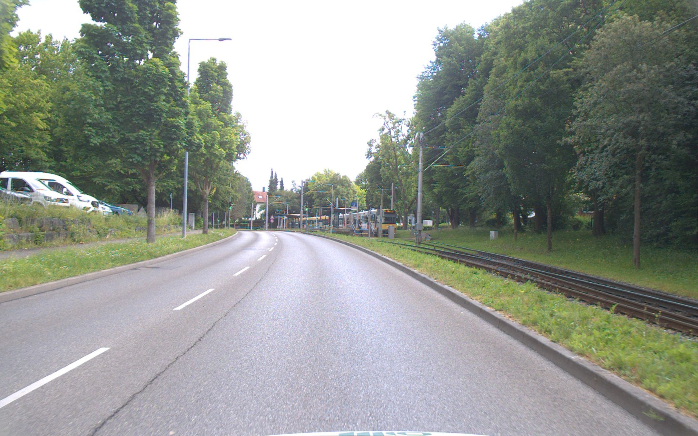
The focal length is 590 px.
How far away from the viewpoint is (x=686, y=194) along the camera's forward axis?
2610 cm

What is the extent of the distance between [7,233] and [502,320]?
17.9 m

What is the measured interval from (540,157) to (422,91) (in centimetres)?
3656

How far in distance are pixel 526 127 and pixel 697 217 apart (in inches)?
375

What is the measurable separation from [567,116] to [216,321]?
26.3 m

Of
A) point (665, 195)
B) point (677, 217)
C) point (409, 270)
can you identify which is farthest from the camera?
point (665, 195)

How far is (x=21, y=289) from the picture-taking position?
11229 millimetres

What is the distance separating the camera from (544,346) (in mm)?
6700

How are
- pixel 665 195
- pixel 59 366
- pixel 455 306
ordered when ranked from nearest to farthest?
1. pixel 59 366
2. pixel 455 306
3. pixel 665 195

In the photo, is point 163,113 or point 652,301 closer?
point 652,301

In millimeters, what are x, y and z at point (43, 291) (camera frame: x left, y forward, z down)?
(6235, 11751, 1467)

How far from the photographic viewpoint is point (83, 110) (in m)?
20.8

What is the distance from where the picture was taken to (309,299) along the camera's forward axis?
1095 centimetres

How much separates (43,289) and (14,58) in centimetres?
434

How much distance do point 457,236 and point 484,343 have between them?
1956 inches

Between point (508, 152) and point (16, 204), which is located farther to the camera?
point (508, 152)

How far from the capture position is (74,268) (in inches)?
576

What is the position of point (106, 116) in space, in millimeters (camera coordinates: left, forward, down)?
(9170, 21684, -3448)

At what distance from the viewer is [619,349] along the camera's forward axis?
5.83m

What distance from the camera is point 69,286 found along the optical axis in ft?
42.3

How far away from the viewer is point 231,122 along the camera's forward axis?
36.3 m

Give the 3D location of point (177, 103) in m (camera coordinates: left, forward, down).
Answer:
(7.15, 23.63, -4.27)

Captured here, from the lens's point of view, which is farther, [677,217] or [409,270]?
[677,217]
